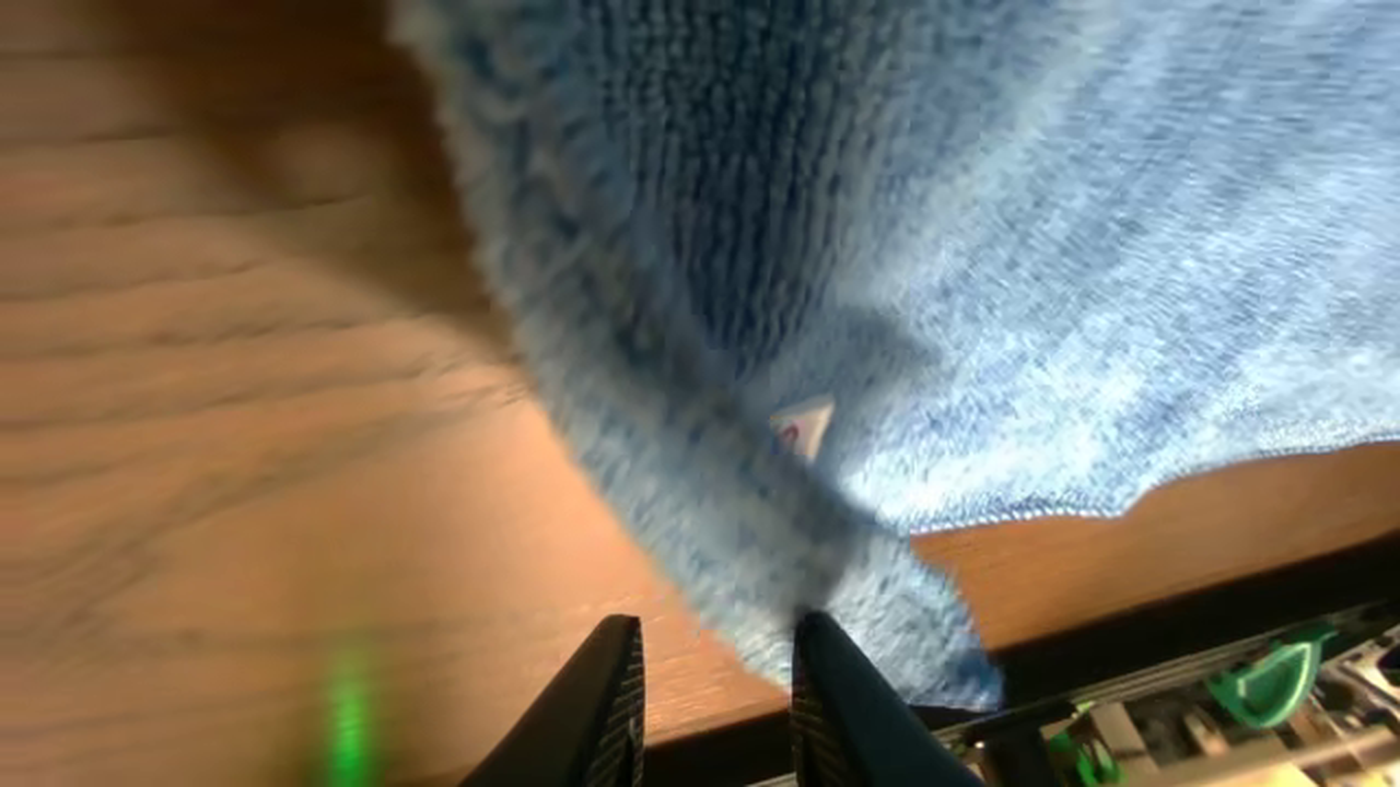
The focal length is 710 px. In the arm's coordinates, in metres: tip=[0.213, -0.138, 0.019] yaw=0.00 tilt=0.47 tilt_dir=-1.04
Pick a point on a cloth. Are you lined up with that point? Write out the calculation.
Cloth: pixel (876, 287)
Where the gripper would land: (668, 528)
Error right in the image ≈ 0.031 m
Error up in the image ≈ 0.033 m
Image right, in the arm's axes = (cos(yaw), sin(yaw)) = (cos(0.00), sin(0.00)) = (1.000, 0.000)
Image up, in the arm's axes = (-sin(yaw), cos(yaw)) = (0.000, 1.000)
Move = error right × image right + error up × image up = 0.031 × (1.000, 0.000) + 0.033 × (0.000, 1.000) = (0.031, 0.033) m
Target = tip + move = (0.213, -0.138) + (0.031, 0.033) = (0.244, -0.105) m
Length of the move = √(0.031² + 0.033²) = 0.045 m
Lined up (within 0.02 m)? 0.045 ≥ 0.02, so no
